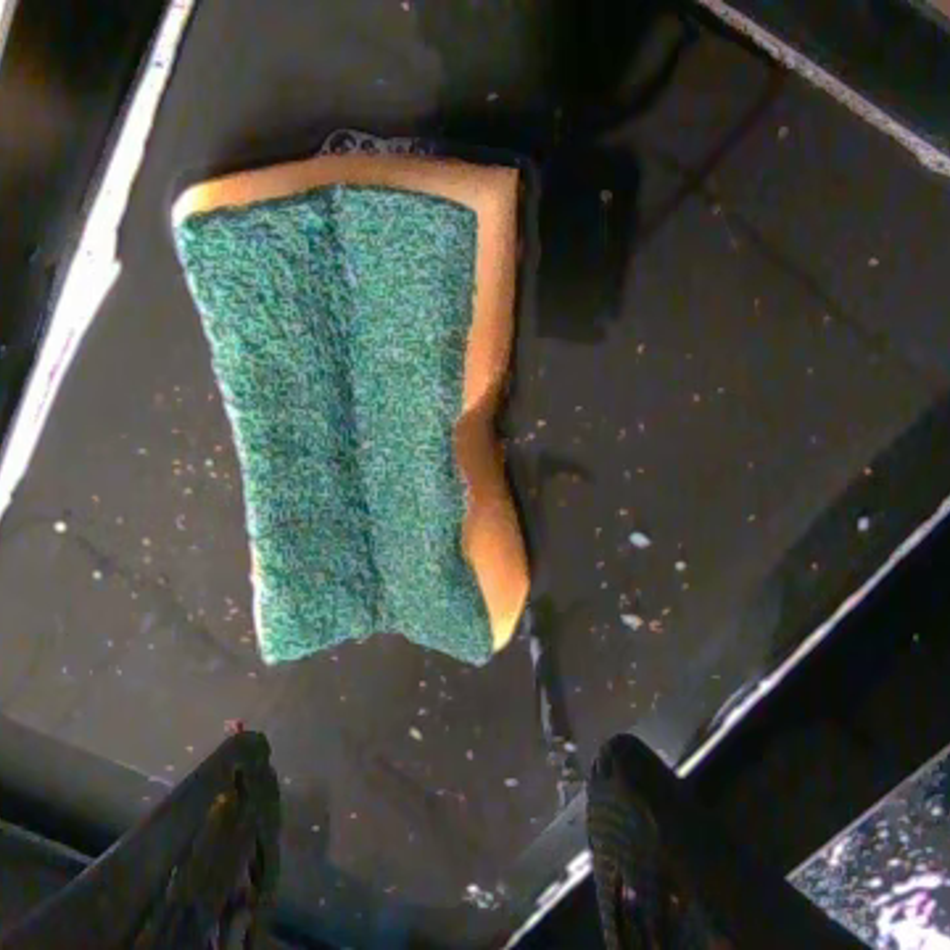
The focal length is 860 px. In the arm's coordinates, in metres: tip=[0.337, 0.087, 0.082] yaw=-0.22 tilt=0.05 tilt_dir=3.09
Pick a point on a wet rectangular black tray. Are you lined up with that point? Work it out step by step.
Wet rectangular black tray: pixel (803, 325)
Going straight down, the gripper lands at: (445, 519)
Gap right in the picture ≈ 0.066 m
Gap up in the picture ≈ 0.026 m
Picture right, in the arm's axes = (cos(yaw), sin(yaw)) = (cos(-0.22), sin(-0.22)) = (0.976, -0.218)
Picture up, in the arm's axes = (-sin(yaw), cos(yaw)) = (0.218, 0.976)
Move = gap right × picture right + gap up × picture up = 0.066 × (0.976, -0.218) + 0.026 × (0.218, 0.976) = (0.070, 0.011) m
Target = tip + move = (0.337, 0.087) + (0.070, 0.011) = (0.407, 0.098) m
Length of the move = √(0.070² + 0.011²) = 0.071 m
Lined up (within 0.02 m)? 0.071 ≥ 0.02, so no
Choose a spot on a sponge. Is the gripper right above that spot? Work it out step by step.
Sponge: pixel (347, 249)
Going straight down, the gripper lands at: (445, 519)
Gap right in the picture ≈ -0.015 m
Gap up in the picture ≈ 0.046 m
Picture right, in the arm's axes = (cos(yaw), sin(yaw)) = (cos(-0.22), sin(-0.22)) = (0.976, -0.218)
Picture up, in the arm's axes = (-sin(yaw), cos(yaw)) = (0.218, 0.976)
Move = gap right × picture right + gap up × picture up = -0.015 × (0.976, -0.218) + 0.046 × (0.218, 0.976) = (-0.005, 0.048) m
Target = tip + move = (0.337, 0.087) + (-0.005, 0.048) = (0.332, 0.135) m
Length of the move = √((-0.005)² + 0.048²) = 0.048 m
Lined up (within 0.02 m)? 0.048 ≥ 0.02, so no
